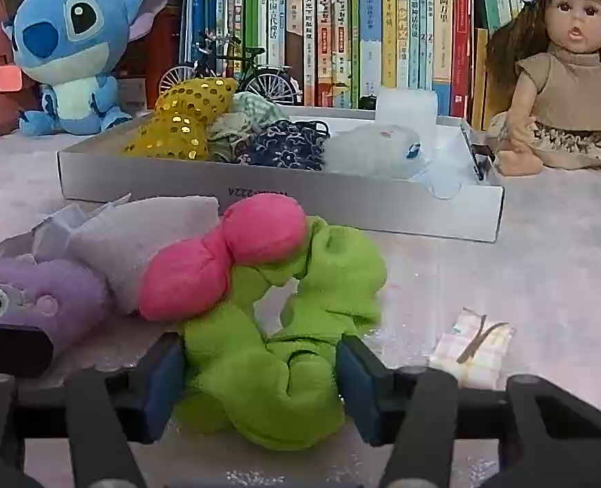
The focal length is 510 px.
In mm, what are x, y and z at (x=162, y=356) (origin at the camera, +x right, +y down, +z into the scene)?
(-32, 27, 117)

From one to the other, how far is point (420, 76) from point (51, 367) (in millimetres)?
548

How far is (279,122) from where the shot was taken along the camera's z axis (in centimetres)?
42.5

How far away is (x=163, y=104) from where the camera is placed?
40.4 cm

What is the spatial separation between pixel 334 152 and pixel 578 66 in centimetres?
28.9

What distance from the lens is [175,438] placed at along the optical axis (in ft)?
0.52

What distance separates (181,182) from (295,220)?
188 mm

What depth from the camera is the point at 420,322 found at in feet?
0.74

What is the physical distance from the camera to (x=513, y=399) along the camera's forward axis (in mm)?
82

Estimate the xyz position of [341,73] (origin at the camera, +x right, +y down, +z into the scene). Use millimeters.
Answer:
(53, -213, 617)

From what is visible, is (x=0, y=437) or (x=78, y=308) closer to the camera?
(x=0, y=437)

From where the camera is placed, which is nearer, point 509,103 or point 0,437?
point 0,437

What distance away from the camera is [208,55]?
58.7cm

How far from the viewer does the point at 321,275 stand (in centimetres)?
15.0

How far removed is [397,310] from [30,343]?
0.514 ft

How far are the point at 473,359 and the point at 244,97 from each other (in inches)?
13.51

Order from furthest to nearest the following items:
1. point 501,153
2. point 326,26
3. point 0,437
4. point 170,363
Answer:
point 326,26
point 501,153
point 170,363
point 0,437

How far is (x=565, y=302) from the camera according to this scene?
237 mm

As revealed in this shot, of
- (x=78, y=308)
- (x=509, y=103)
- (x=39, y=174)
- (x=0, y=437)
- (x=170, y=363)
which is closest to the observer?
(x=0, y=437)

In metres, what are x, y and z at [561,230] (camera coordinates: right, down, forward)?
(0.177, -0.008, 0.317)

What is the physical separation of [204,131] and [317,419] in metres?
0.32

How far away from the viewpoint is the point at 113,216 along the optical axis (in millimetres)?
217

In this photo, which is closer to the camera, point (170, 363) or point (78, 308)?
point (170, 363)
